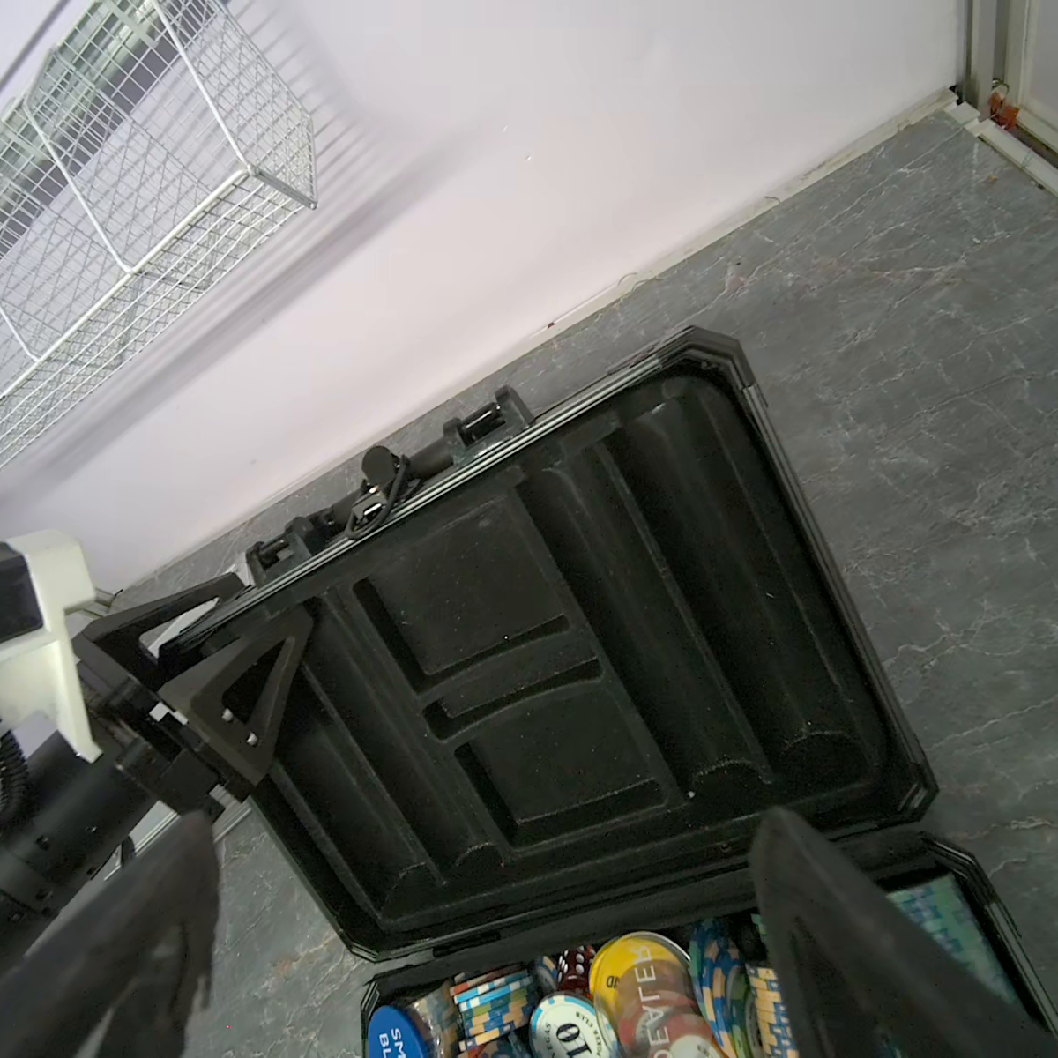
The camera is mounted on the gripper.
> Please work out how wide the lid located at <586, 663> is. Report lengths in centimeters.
26.9 cm
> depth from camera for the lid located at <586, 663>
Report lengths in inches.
9.9 in
